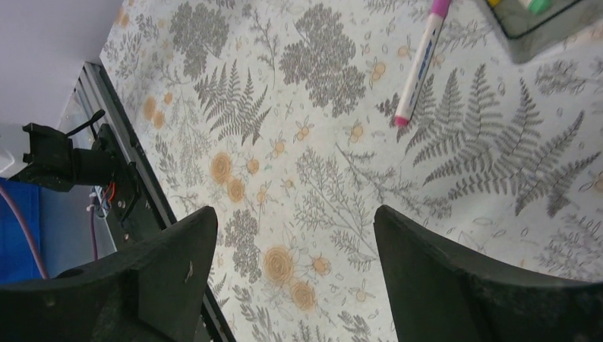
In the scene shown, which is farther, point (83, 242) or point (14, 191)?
point (14, 191)

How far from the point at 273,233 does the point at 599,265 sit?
0.868ft

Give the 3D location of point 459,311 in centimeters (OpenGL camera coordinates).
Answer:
(3.4, -3.0, -7.1)

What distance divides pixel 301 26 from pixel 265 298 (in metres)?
0.30

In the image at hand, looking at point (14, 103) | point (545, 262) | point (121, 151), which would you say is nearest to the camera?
point (545, 262)

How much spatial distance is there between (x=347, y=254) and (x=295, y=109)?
6.29 inches

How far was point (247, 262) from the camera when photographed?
37.8 cm

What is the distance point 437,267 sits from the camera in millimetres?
82

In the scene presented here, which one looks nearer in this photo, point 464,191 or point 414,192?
point 464,191

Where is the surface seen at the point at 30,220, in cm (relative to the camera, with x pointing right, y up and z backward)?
(-66.2, -12.0, -78.3)

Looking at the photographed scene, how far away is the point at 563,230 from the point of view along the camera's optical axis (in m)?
0.21

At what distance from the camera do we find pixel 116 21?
64.7cm

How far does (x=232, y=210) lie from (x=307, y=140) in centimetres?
13.3

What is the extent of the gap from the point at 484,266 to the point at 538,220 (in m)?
0.19

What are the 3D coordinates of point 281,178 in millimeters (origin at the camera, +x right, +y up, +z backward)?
(-22, -9, -359)

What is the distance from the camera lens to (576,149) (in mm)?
215

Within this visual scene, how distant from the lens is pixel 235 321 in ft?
1.25

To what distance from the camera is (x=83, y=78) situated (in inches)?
28.01

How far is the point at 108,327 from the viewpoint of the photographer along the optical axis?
6.4cm

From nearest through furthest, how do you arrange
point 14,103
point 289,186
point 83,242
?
point 289,186, point 83,242, point 14,103

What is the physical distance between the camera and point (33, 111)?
0.73 m

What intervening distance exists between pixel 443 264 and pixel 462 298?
11 mm

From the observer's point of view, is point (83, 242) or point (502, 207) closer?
point (502, 207)
